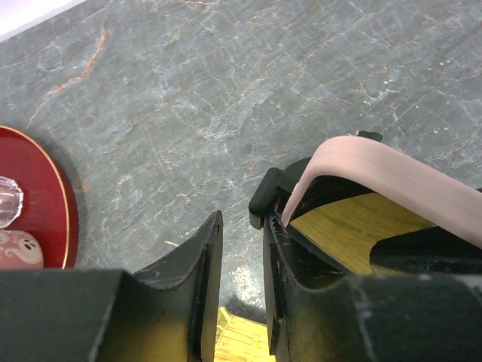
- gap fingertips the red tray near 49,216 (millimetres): 333
